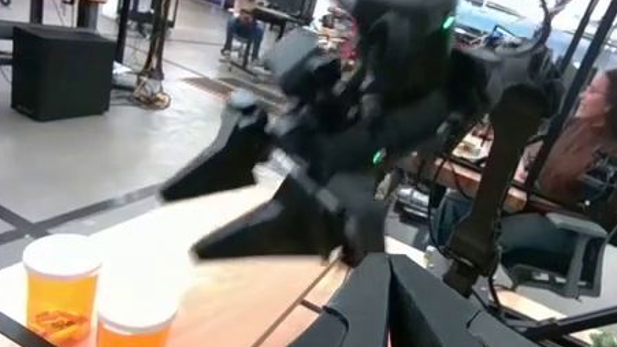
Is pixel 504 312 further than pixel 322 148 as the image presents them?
Yes

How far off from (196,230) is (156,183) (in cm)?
244.7

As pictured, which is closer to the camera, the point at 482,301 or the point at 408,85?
the point at 408,85

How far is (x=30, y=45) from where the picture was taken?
3030 millimetres

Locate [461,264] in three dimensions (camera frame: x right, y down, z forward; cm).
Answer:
(26.1, 15.5, 72.4)

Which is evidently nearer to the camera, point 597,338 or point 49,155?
point 597,338

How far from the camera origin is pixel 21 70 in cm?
310.5

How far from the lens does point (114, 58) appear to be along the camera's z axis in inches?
138.48

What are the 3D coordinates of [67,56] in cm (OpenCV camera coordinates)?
(-158.9, -77.2, 315.8)

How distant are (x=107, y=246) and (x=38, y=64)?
3107mm

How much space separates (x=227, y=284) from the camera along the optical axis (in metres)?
0.42

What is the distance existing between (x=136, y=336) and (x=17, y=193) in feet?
7.99

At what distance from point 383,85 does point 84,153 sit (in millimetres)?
2977

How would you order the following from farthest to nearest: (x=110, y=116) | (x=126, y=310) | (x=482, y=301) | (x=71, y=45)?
(x=110, y=116), (x=71, y=45), (x=482, y=301), (x=126, y=310)

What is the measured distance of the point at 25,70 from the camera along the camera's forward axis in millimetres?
3094

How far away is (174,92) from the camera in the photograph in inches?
186.00

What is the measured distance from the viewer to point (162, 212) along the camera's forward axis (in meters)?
0.52

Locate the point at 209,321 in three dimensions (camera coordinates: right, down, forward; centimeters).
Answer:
(-8.1, 12.3, 37.0)

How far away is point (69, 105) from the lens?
3.30 metres

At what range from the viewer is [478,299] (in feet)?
2.38

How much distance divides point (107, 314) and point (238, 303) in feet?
0.51

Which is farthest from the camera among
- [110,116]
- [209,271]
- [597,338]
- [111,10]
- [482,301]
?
[111,10]

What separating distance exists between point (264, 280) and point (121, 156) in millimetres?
2830
